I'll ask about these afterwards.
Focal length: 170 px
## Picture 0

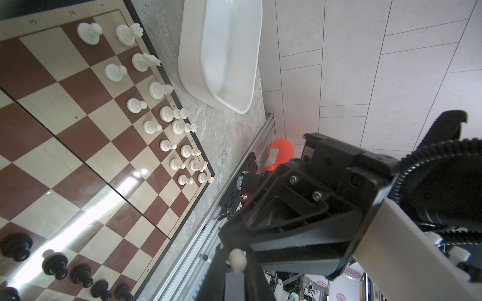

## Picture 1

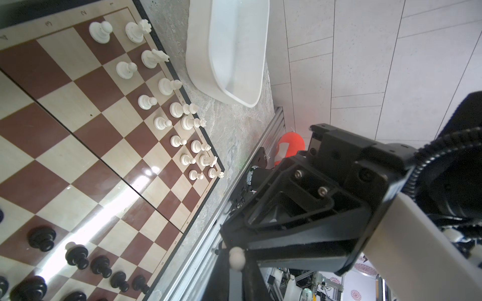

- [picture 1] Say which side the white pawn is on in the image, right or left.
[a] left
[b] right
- [a]
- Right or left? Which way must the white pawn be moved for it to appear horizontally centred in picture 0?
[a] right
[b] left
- [a]
